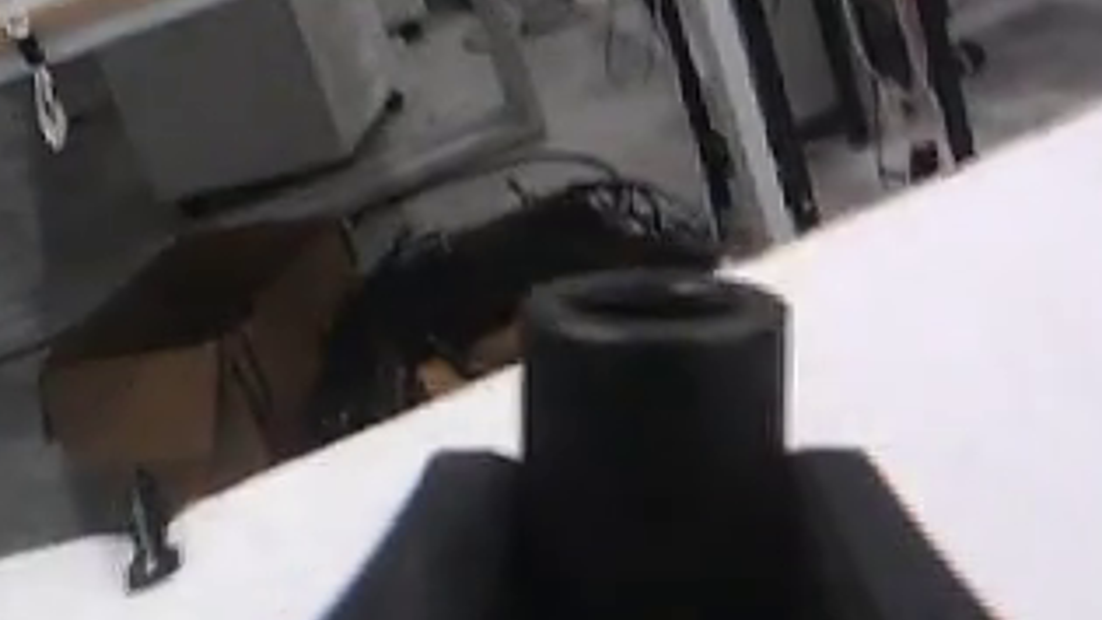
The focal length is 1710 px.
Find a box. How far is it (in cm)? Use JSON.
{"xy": [180, 380], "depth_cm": 196.8}
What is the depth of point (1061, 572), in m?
0.531
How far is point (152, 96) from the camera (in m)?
3.003
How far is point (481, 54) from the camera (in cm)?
342.5
